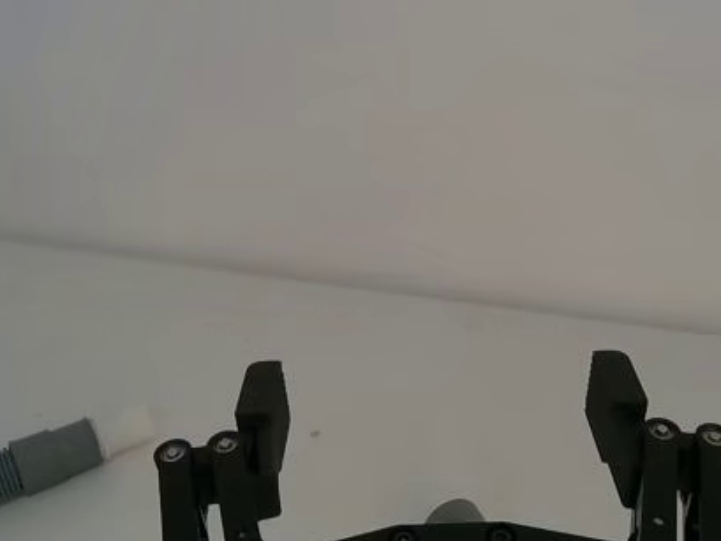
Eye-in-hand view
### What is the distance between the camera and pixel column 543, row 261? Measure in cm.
Roughly 46.3 cm.

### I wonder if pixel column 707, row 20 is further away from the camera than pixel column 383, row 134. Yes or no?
No

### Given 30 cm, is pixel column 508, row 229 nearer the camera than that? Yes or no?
No

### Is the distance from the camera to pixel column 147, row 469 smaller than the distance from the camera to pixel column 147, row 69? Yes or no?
Yes

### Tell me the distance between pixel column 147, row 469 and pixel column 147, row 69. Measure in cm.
My estimate is 26.4 cm.

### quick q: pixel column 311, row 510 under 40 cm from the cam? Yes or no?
Yes

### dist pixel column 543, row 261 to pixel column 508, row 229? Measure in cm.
3.3 cm

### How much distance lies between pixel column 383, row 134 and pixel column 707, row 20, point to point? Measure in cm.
I'd say 19.7 cm.

